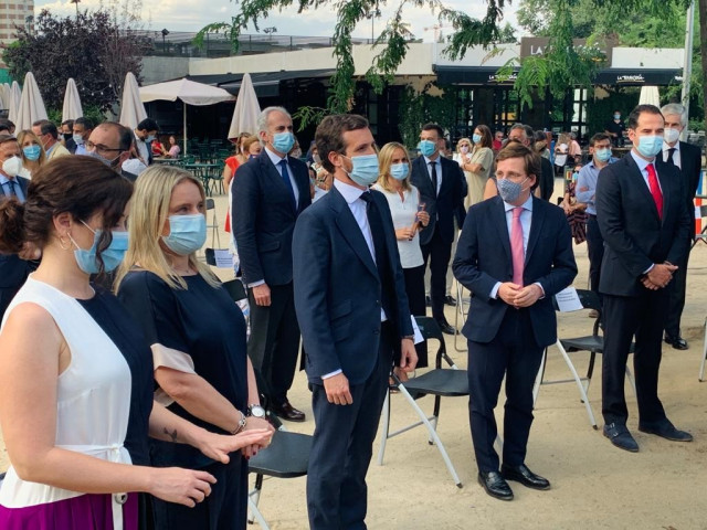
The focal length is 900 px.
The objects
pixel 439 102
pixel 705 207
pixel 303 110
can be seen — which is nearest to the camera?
pixel 303 110

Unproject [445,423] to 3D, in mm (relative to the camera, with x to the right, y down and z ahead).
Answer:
(650, 1118, 6379)

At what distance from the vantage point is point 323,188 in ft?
33.0

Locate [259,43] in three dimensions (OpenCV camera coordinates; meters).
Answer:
(-5.35, -12.55, 51.28)

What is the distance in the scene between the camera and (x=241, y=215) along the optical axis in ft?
19.8

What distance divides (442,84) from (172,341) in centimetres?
2921

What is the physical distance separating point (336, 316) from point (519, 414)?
1.67 metres

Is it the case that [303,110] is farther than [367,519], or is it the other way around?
[303,110]

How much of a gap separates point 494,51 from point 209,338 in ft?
14.5

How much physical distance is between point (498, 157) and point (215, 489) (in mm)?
2862

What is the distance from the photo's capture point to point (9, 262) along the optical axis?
6164mm

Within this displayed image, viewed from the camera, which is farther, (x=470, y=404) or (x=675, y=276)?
(x=675, y=276)

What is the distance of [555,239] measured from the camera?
5.07 metres

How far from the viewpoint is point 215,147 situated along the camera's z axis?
95.2 feet

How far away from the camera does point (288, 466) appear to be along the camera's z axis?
4070 mm

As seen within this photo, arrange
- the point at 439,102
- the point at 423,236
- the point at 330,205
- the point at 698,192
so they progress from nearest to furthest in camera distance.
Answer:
1. the point at 330,205
2. the point at 423,236
3. the point at 698,192
4. the point at 439,102

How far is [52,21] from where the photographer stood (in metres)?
37.7

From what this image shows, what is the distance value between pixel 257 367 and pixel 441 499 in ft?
5.67

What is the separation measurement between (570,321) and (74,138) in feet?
24.3

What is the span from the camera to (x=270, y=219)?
240 inches

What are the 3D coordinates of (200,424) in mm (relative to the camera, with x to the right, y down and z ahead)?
(-518, 540, 3061)

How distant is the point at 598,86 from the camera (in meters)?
31.9

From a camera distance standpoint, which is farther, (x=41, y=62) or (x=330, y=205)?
(x=41, y=62)
